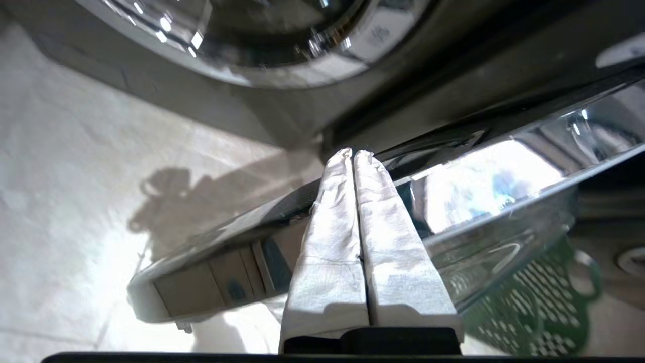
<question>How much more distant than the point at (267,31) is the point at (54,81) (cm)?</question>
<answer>Seen from the camera, the point at (54,81) lies further off than the point at (267,31) by about 24.4 cm.</answer>
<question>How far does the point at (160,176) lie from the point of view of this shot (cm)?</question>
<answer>The camera is separated from the point at (160,176) by 82.7 cm.</answer>
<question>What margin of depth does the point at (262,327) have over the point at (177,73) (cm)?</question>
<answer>The point at (262,327) is more remote from the camera than the point at (177,73) by 21.7 cm.</answer>
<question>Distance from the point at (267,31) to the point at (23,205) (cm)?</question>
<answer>The distance of the point at (23,205) from the point at (267,31) is about 66.4 cm.</answer>
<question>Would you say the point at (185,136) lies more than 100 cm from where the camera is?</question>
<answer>Nope.</answer>
